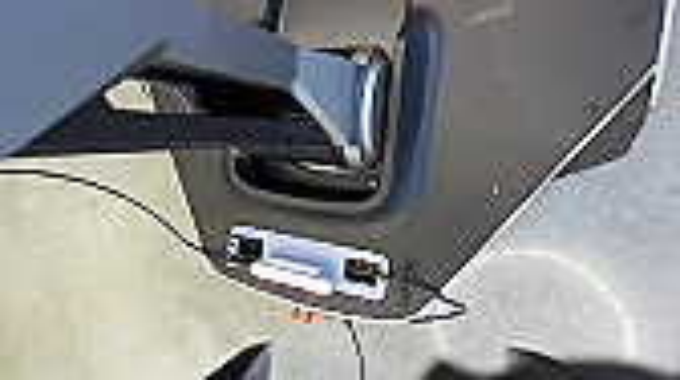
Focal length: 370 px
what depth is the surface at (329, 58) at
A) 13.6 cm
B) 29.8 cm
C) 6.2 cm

B

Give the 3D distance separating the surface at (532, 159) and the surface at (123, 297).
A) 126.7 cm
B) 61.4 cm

A

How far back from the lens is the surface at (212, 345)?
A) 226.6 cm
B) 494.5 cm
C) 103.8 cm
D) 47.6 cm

C

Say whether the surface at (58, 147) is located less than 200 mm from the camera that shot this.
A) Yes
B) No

A

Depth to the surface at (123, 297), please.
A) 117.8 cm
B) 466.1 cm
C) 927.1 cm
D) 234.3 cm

A

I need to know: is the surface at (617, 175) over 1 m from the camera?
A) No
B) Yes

A

